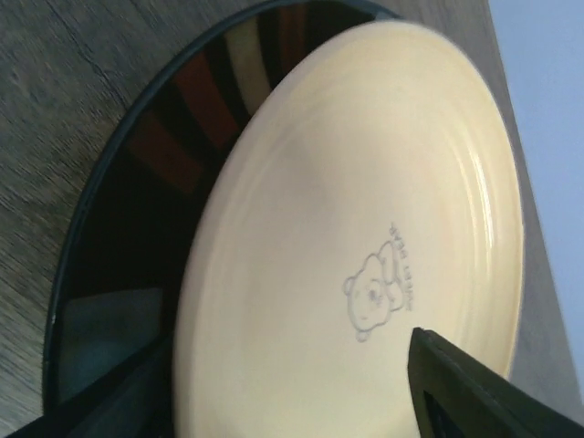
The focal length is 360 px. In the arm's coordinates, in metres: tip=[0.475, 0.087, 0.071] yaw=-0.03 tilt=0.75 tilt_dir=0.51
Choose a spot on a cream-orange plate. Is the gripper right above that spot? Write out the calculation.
Cream-orange plate: pixel (361, 223)
Going straight down, the gripper lands at: (261, 332)
Error right in the picture ~ 0.050 m
Error up in the picture ~ 0.031 m
Picture right, in the arm's axes = (cos(yaw), sin(yaw)) = (cos(-0.03), sin(-0.03)) = (1.000, -0.030)
Picture up, in the arm's axes = (-sin(yaw), cos(yaw)) = (0.030, 1.000)
Move = error right * picture right + error up * picture up = 0.050 * (1.000, -0.030) + 0.031 * (0.030, 1.000) = (0.051, 0.029) m
Target = tip + move = (0.475, 0.087) + (0.051, 0.029) = (0.526, 0.116) m
Length of the move = sqrt(0.051**2 + 0.029**2) = 0.059 m
Lined up (within 0.02 m)? 0.059 >= 0.02, so no
